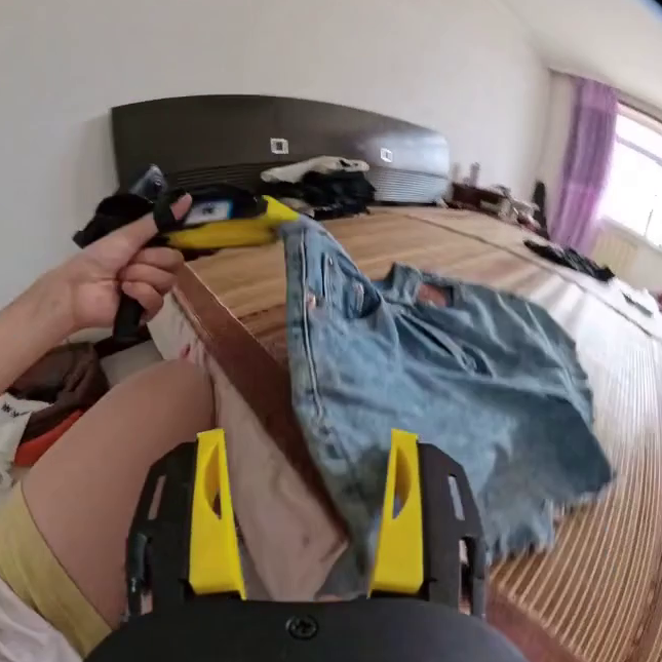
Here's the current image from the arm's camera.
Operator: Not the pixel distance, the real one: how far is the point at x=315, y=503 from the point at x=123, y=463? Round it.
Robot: Roughly 19 centimetres.
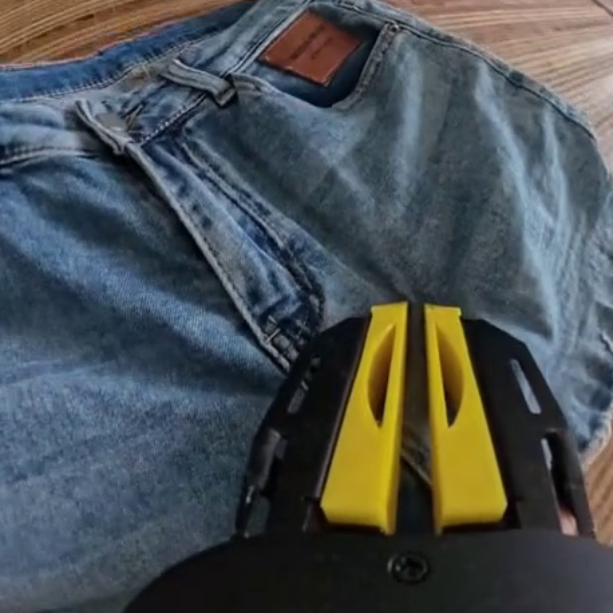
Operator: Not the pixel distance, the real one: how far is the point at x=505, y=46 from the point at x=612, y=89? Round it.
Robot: Roughly 19 centimetres.
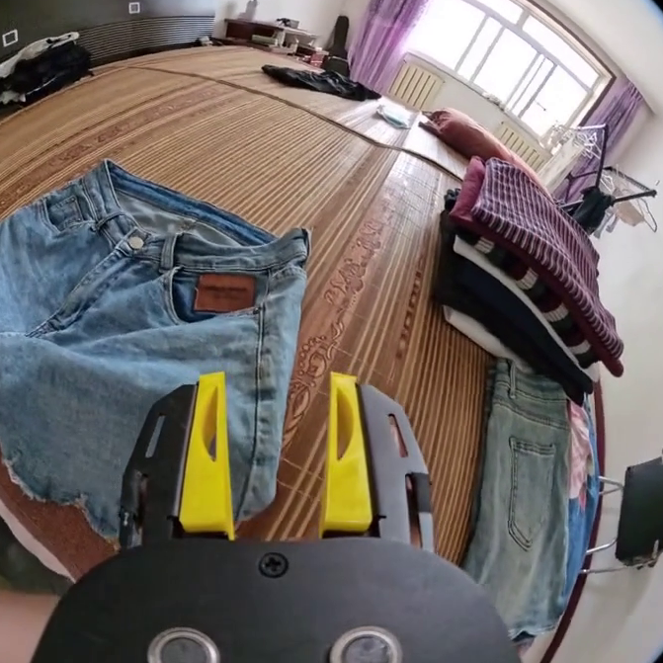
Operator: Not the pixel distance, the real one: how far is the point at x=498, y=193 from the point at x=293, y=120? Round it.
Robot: Roughly 64 centimetres.
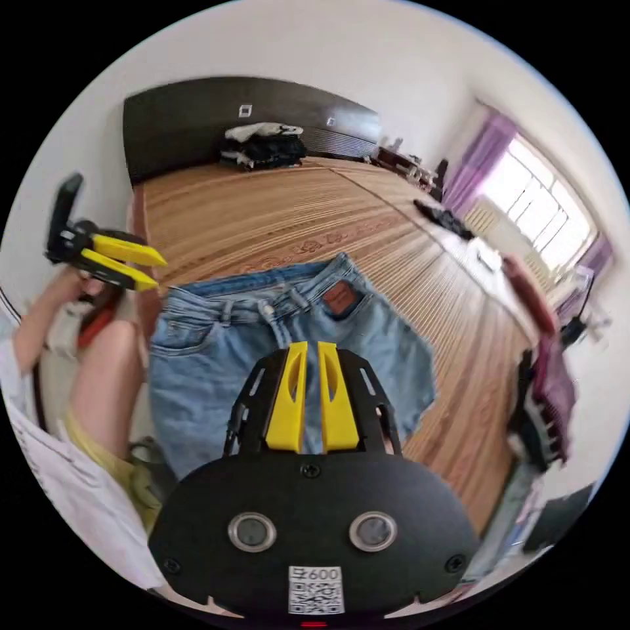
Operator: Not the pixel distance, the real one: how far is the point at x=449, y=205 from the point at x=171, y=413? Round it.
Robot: Roughly 489 centimetres.
